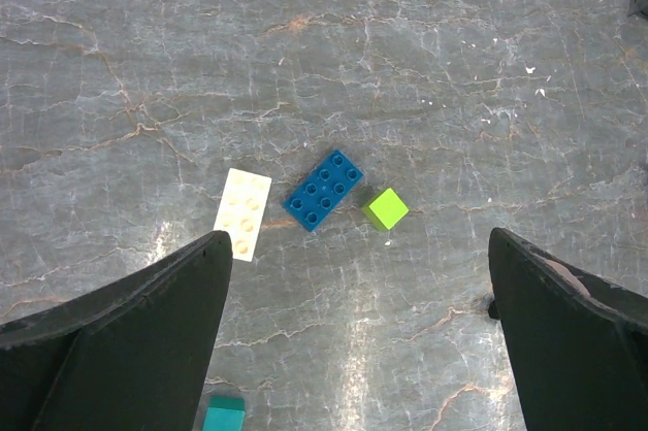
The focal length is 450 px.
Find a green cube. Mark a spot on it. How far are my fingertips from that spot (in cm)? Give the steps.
Where the fingertips would meet: pixel (357, 240), depth ≈ 14.9 cm
Green cube: pixel (385, 209), depth ≈ 35.2 cm
Ahead = object depth - fingertip depth = 35.2 - 14.9 = 20.3 cm
Right of the fingertips ≈ 1.9 cm
Down from the fingertips ≈ 0.1 cm
Distance = √(ahead² + right² + down²) = √(20.3² + 1.9² + 0.1²) = 20.4 cm
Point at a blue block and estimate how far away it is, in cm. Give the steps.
Pixel: (322, 191)
Edge pixels: (296, 218), (349, 162)
Apparent span = √((349 - 296)² + (218 - 162)²) = 77 px
Actual span ≈ 6.2 cm
Distance = focal length × actual span / apparent span = 450 × 6.2 / 77 = 36.2 cm
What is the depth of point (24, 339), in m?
0.063
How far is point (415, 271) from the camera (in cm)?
37.7
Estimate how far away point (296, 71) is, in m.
0.371
